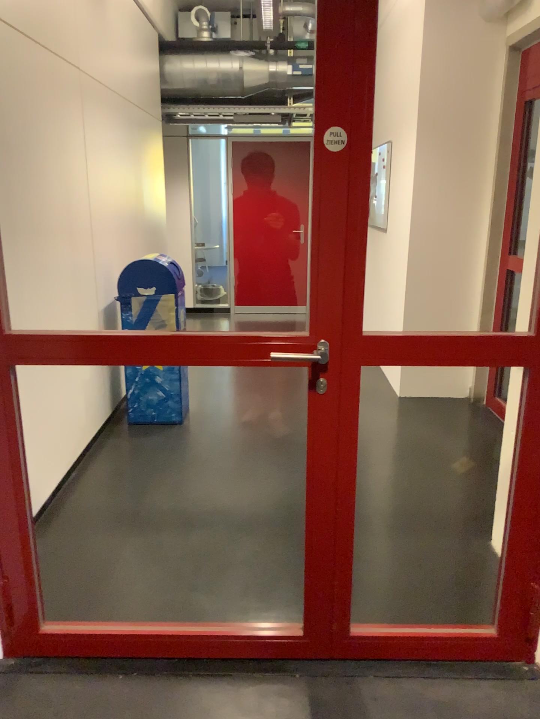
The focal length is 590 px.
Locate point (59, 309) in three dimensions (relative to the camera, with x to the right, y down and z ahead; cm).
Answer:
(-107, -24, 300)

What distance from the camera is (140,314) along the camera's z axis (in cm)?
381

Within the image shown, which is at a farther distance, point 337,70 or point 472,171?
point 472,171

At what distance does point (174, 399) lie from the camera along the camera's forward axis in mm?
3990

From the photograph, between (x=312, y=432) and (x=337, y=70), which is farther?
(x=312, y=432)

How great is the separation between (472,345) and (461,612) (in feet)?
3.61

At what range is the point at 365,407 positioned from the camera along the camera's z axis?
421 centimetres

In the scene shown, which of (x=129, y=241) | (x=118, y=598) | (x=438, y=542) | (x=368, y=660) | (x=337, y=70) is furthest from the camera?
(x=129, y=241)

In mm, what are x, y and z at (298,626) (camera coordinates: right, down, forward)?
(91, 906, 2002)

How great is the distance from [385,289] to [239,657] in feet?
9.59

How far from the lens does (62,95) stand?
302 cm

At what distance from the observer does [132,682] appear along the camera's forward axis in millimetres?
1862

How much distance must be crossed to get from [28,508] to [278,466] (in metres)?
1.75

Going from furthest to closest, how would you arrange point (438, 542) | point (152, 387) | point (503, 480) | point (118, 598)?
point (152, 387)
point (438, 542)
point (118, 598)
point (503, 480)

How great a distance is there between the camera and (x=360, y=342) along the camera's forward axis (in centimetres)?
168

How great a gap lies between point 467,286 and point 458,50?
1.57m

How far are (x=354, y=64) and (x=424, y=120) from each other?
2.82m

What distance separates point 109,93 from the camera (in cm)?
392

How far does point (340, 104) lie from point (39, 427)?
210cm

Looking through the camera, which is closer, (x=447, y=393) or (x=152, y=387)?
(x=152, y=387)

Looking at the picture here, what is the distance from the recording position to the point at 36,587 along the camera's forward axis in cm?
196

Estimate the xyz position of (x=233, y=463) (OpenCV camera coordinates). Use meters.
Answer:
(-0.22, 0.61, 3.43)

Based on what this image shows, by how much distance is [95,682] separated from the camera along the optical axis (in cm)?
186
